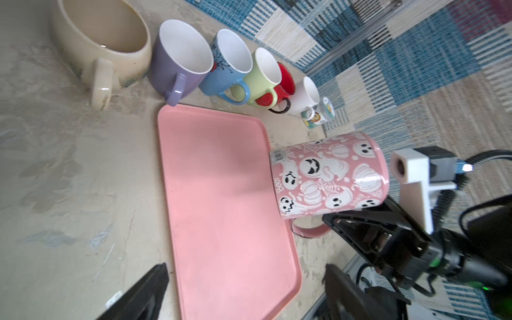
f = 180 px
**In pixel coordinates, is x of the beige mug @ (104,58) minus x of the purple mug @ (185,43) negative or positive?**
Negative

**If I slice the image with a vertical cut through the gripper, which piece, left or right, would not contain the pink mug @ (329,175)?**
Left

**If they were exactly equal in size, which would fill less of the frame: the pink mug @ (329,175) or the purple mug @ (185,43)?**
The purple mug

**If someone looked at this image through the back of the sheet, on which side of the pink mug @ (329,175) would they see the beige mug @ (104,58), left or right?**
Right

